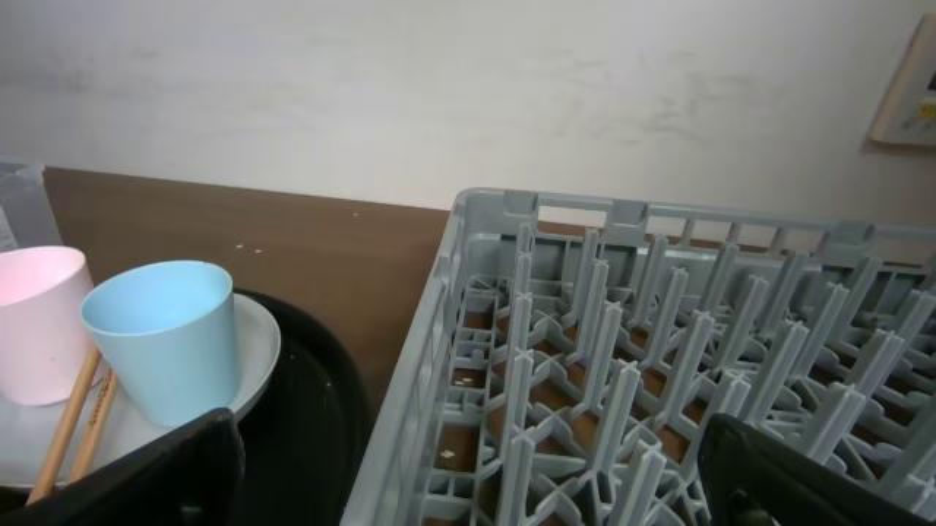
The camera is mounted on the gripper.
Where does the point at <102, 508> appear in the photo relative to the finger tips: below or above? below
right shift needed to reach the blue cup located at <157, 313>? no
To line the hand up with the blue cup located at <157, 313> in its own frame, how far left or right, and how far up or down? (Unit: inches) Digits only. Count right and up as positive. (-7.9, -3.4)
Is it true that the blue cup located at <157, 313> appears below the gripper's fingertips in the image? no
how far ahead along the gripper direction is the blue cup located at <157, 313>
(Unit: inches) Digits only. 7.5
